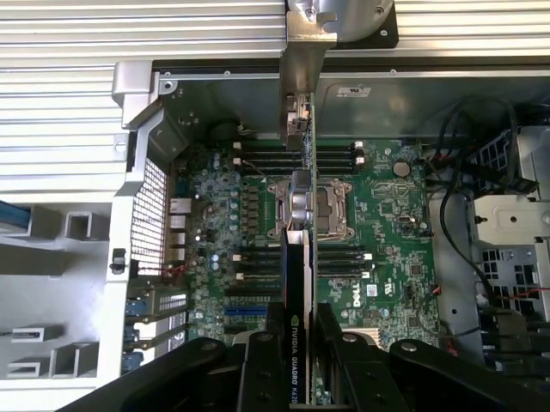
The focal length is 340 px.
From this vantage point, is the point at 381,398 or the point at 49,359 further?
the point at 49,359

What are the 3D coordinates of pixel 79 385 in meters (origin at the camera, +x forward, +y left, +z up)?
(0.391, 0.229, -0.206)

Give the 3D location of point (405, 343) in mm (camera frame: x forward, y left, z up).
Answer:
(106, -41, -42)

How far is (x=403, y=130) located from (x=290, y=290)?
323 mm

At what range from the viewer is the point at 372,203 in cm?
40.8

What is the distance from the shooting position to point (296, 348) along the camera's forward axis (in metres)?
0.143

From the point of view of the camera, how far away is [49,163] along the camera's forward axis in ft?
1.468

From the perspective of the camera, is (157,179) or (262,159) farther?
(262,159)

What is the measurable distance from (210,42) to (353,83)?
0.274 m

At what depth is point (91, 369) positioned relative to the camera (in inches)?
14.86

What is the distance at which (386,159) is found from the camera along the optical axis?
0.418 meters

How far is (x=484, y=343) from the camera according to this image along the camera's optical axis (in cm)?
33.4

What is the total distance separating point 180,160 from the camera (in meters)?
0.412

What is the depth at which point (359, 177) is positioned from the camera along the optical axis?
16.30 inches

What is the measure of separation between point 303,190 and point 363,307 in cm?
26.7

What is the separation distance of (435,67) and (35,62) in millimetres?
524

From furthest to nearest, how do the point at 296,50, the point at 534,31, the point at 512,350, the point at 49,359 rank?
1. the point at 534,31
2. the point at 49,359
3. the point at 512,350
4. the point at 296,50

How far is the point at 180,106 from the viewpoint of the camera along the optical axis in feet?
1.025

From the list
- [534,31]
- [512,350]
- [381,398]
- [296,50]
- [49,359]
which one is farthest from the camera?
[534,31]

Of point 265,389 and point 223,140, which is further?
point 223,140

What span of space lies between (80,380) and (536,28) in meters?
0.753

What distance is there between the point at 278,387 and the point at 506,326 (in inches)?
12.50

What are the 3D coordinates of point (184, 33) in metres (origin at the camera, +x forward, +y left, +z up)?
(0.486, 0.132, 0.254)
